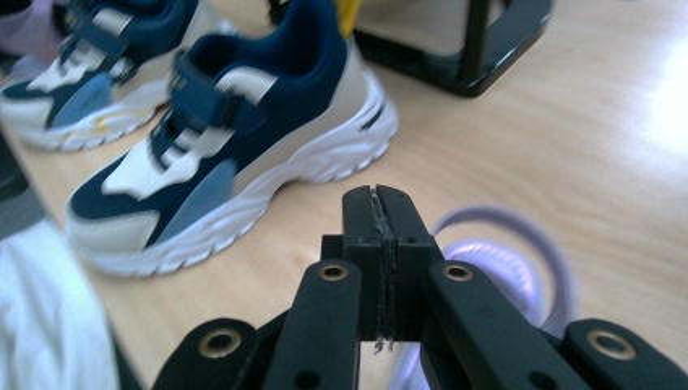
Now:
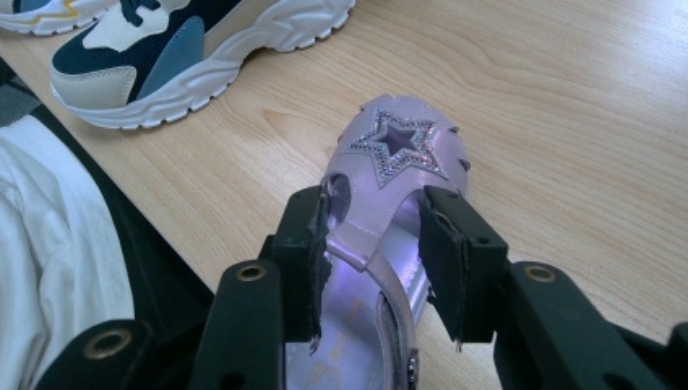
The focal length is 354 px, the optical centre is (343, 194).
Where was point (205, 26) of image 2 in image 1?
[236, 169]
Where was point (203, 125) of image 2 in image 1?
[225, 269]
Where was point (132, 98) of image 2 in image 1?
[150, 242]
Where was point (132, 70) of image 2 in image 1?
[155, 215]
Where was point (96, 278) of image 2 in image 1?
out of view
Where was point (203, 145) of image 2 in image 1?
[225, 297]
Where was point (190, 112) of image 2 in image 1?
[212, 254]
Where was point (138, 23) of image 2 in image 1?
[165, 167]
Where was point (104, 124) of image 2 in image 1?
[116, 271]
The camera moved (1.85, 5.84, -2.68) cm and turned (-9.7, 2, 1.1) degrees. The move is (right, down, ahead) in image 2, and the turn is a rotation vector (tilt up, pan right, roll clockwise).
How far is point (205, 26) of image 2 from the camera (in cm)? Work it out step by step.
In image 1: (236, 169)
Lens distortion: small
With the camera's turn undone = (236, 169) rotated by (9.7, -2, -1.1) degrees = (218, 109)
Disparity in y = 109 - 26 = 83 px
Pixels from centre = 109 - 194 = -85 px
Depth = (focal length * move down - pixels from centre * move ahead) / disparity = (354 * 5.84 - (-85) * (-2.68)) / 83 = (2067.36 - 227.8) / 83 = 1839.56 / 83 = 22.2 cm
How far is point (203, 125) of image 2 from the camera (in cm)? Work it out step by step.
In image 1: (225, 269)
Lens distortion: small
With the camera's turn undone = (225, 269) rotated by (9.7, -2, -1.1) degrees = (215, 211)
Disparity in y = 211 - 125 = 86 px
Pixels from centre = 211 - 194 = 17 px
Depth = (focal length * move down - pixels from centre * move ahead) / disparity = (354 * 5.84 - 17 * (-2.68)) / 86 = (2067.36 - (-45.56)) / 86 = 2112.92 / 86 = 24.6 cm
